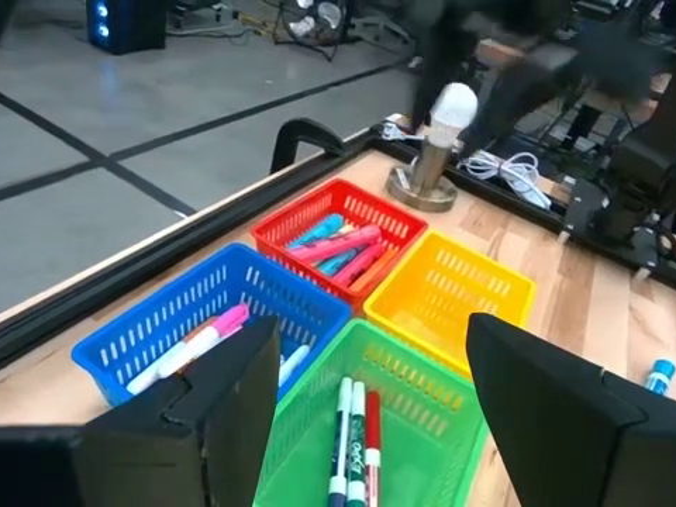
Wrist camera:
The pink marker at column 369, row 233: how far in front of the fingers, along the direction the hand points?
35.8 centimeters
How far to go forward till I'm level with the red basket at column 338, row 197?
39.9 centimeters
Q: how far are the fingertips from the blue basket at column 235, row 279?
28.5 centimeters
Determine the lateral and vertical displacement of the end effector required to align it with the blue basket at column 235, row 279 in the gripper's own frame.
Left by 9.5 centimeters; down by 9.1 centimeters
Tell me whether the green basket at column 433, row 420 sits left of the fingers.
No
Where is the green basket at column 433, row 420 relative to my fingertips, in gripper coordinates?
Right by 5.9 centimeters; down by 16.9 centimeters; forward by 17.5 centimeters
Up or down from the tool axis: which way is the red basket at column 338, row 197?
Down
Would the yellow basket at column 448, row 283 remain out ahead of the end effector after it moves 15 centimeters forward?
Yes
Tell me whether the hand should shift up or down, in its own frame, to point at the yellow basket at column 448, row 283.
Down
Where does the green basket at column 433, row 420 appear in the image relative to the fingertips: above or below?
Below
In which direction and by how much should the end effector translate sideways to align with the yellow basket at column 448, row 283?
Right by 10.2 centimeters
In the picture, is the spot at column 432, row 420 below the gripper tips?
Yes
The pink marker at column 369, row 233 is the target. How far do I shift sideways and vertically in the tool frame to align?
Right by 2.3 centimeters; down by 8.2 centimeters
